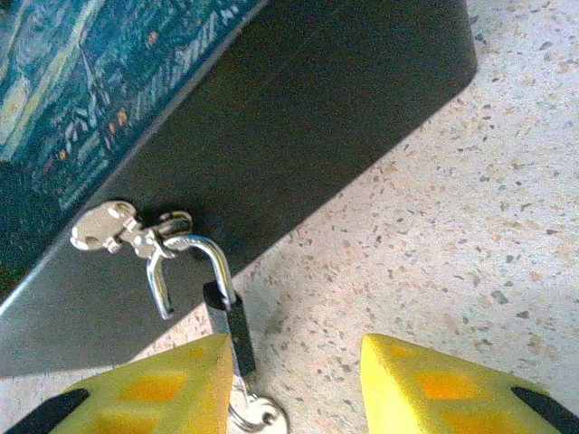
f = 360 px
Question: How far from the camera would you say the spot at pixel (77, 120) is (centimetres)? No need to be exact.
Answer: Roughly 11 centimetres from the viewpoint.

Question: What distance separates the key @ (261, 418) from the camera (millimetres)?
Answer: Approximately 147 millimetres.

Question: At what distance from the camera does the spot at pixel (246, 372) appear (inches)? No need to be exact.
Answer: About 5 inches.

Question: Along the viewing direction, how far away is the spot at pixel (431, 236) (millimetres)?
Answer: Close to 127 millimetres.

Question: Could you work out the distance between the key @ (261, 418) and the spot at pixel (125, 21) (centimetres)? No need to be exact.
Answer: I get 15 centimetres.

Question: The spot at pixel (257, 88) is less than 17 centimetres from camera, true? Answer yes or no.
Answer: Yes.

